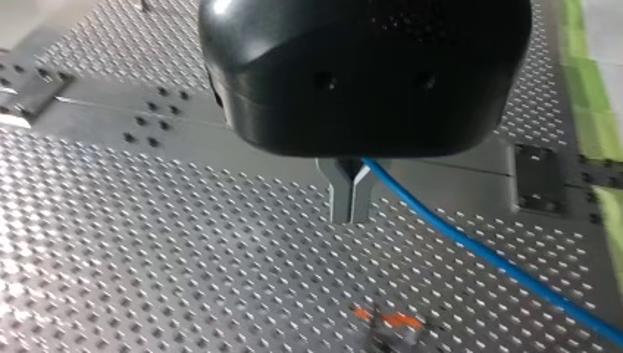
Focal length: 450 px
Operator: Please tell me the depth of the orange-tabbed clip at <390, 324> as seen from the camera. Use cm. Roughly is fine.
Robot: Maybe 39 centimetres.
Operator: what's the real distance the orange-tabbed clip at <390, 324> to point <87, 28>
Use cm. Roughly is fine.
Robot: I'd say 62 centimetres.
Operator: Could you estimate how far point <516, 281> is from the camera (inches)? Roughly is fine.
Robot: Roughly 17 inches from the viewpoint.
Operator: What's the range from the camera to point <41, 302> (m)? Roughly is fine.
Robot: It's 0.40 metres away.
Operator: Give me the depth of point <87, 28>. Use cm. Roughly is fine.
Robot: It's roughly 68 centimetres from the lens.
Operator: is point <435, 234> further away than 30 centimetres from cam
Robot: Yes
